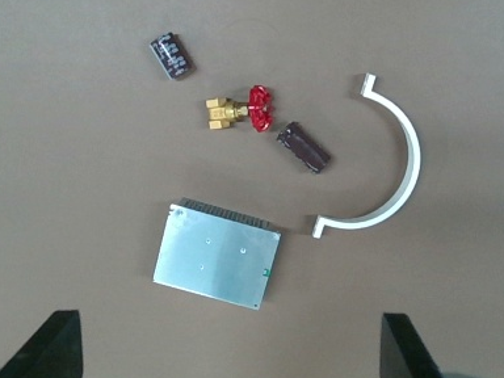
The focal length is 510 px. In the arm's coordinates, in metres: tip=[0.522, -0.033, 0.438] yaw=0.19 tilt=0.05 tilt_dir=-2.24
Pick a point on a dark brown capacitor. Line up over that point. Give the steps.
Dark brown capacitor: pixel (301, 147)
Going straight down, the gripper lands at: (268, 156)
Gap right in the image ≈ 0.039 m
Gap up in the image ≈ 0.012 m
Image right, in the arm's axes = (cos(yaw), sin(yaw)) = (cos(0.19), sin(0.19)) = (0.982, 0.189)
Image up, in the arm's axes = (-sin(yaw), cos(yaw)) = (-0.189, 0.982)
Move = gap right × image right + gap up × image up = 0.039 × (0.982, 0.189) + 0.012 × (-0.189, 0.982) = (0.036, 0.019) m
New position = tip + move = (0.522, -0.033) + (0.036, 0.019) = (0.558, -0.014) m
Length of the move = √(0.036² + 0.019²) = 0.041 m
Lined up before the move (within 0.02 m)? 0.041 ≥ 0.02, so no
